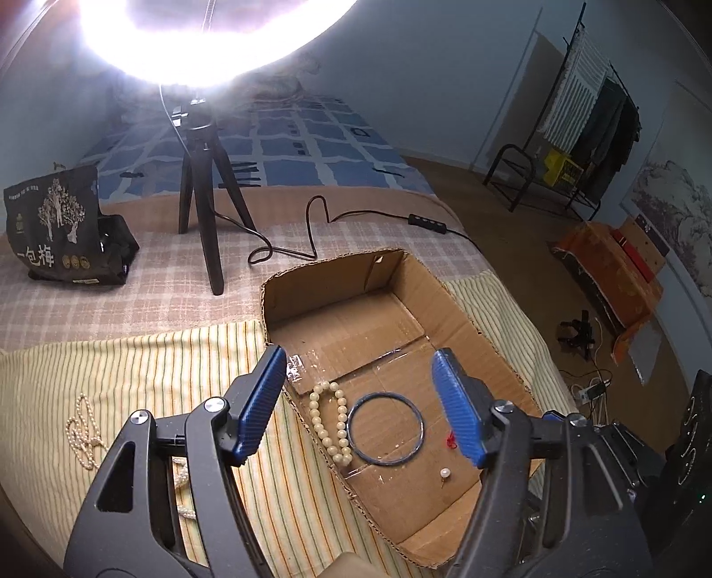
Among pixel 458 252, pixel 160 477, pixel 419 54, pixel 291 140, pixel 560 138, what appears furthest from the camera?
pixel 560 138

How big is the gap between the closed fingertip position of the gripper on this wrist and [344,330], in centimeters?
14.2

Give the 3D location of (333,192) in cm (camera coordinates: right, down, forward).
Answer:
(-4.1, -15.4, 46.1)

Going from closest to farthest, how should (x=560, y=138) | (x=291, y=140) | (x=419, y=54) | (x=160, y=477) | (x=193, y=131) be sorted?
(x=160, y=477), (x=193, y=131), (x=291, y=140), (x=419, y=54), (x=560, y=138)

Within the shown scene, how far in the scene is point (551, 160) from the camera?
1479 millimetres

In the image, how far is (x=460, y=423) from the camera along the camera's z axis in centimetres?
7.8

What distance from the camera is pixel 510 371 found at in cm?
21.4

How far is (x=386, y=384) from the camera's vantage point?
244 mm

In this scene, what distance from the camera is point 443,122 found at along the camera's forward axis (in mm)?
1529

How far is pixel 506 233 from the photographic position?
130.5cm

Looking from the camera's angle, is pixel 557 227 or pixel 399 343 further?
pixel 557 227

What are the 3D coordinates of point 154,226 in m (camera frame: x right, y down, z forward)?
(-0.289, -0.077, 0.308)

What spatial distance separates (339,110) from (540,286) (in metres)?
1.188

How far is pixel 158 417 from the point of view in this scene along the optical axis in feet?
0.543

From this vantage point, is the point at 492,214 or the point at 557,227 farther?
the point at 557,227

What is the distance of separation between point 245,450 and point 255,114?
96.2 cm

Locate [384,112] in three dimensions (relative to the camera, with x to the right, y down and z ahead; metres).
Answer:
(0.162, -0.996, 1.405)

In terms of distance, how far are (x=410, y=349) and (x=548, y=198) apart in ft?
8.730

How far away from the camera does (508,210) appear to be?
1.534 m

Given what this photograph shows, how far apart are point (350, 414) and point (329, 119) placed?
953 mm

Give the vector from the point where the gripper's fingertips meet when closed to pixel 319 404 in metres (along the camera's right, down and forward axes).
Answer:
(-0.032, 0.070, 0.084)

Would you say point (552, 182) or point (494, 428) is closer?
point (494, 428)

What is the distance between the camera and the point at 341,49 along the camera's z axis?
103.6cm

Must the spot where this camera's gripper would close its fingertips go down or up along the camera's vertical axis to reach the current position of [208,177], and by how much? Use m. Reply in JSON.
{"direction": "up", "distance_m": 0.135}

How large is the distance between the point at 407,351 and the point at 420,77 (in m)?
1.633

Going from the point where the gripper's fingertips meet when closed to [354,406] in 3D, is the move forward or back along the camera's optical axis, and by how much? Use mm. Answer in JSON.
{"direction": "forward", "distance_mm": 89}

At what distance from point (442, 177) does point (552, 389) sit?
1546mm
